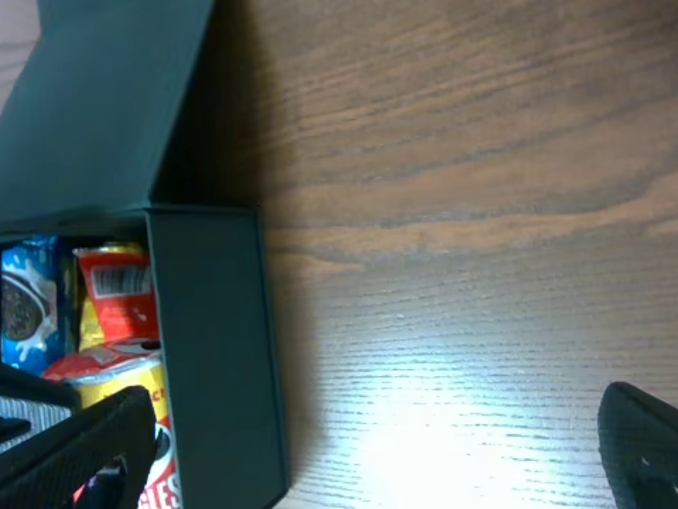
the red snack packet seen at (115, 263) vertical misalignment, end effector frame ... 51 millimetres down
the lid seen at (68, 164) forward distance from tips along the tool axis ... 184 millimetres
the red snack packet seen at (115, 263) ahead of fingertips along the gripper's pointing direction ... 178 millimetres
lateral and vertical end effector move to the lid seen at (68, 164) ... 174 millimetres to the left and 9 millimetres up
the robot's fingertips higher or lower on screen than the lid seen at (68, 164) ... lower
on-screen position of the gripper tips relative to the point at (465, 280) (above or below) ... below
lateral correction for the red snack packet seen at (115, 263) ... left
